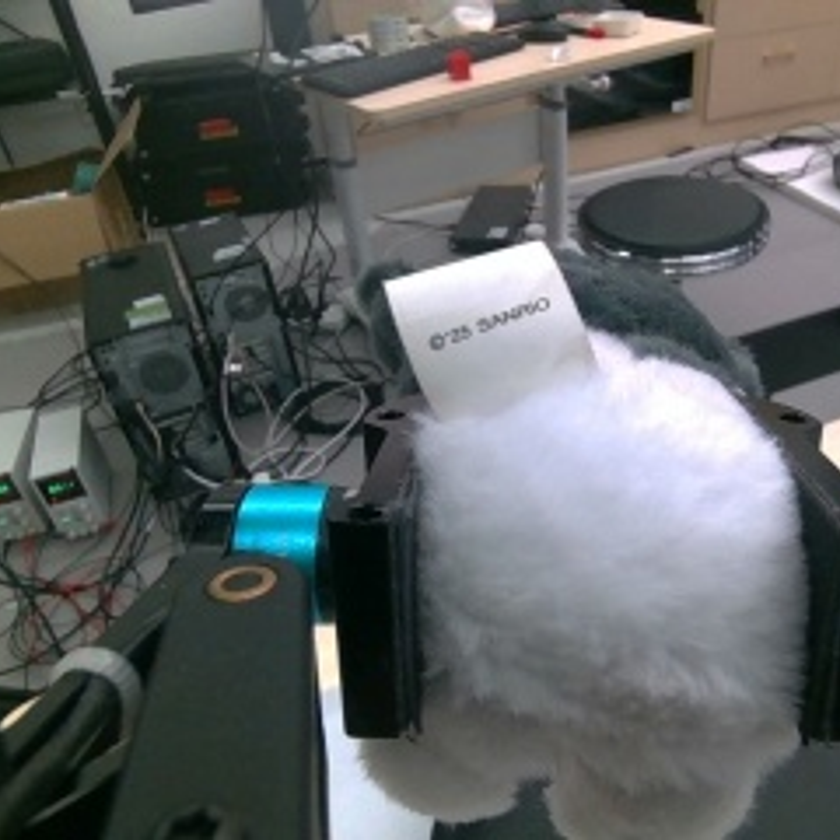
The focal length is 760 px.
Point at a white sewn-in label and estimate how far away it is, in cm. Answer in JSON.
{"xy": [491, 334], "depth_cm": 9.2}
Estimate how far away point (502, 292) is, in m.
0.09
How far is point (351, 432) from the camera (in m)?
1.58
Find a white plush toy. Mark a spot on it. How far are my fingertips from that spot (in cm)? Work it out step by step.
Where the fingertips would meet: pixel (576, 469), depth ~ 11.4 cm
White plush toy: pixel (610, 558), depth ~ 7.9 cm
Ahead = object depth - fingertip depth = 7.9 - 11.4 = -3.5 cm
Right of the fingertips ~ 0.1 cm
Down from the fingertips ~ 0.7 cm
Distance = sqrt(ahead**2 + right**2 + down**2) = sqrt((-3.5)**2 + 0.1**2 + 0.7**2) = 3.6 cm
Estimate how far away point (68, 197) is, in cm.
195.6
